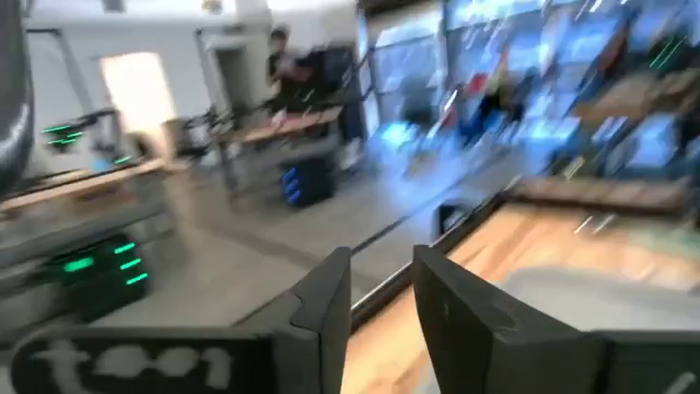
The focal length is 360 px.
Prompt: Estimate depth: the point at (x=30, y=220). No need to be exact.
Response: 261 cm

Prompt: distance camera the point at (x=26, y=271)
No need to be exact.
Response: 224 cm

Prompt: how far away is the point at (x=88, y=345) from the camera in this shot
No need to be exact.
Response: 3 cm

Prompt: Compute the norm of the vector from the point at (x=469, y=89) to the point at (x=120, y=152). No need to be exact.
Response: 370 cm

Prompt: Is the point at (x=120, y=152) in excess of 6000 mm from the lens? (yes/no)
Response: No

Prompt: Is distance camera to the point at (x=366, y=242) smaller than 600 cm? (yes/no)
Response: Yes

